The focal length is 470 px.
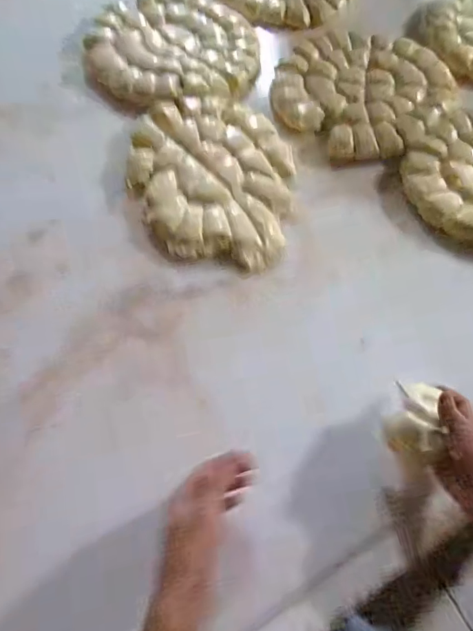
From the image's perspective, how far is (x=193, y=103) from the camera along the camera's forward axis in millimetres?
704

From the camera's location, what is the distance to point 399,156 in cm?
66.9

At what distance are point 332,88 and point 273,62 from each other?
0.396ft

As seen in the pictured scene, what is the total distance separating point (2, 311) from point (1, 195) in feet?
0.630

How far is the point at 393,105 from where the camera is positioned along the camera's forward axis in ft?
2.300

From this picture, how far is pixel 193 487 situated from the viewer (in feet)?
1.355

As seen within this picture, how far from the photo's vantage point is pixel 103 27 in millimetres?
782

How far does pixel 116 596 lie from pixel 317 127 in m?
0.668

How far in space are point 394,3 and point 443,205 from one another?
505 millimetres

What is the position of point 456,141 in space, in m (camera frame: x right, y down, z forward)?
(0.327, -0.259, 0.681)

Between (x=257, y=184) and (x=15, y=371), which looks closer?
(x=15, y=371)

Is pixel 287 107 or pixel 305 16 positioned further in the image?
pixel 305 16

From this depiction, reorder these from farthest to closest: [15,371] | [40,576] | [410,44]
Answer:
[410,44], [15,371], [40,576]

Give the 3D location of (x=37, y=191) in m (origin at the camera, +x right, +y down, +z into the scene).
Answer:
(-0.285, -0.178, 0.680)

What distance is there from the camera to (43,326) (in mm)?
577

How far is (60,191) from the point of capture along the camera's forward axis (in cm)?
68.2

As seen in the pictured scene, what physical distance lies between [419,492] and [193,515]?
0.227 metres

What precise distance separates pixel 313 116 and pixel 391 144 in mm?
126

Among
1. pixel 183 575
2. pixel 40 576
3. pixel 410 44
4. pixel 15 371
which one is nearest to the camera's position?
pixel 183 575

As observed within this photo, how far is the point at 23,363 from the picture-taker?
22.04 inches

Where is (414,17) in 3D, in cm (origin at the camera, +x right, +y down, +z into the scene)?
(33.3, -55.7, 85.0)

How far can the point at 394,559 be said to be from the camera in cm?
46.4

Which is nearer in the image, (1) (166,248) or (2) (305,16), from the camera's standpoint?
(1) (166,248)
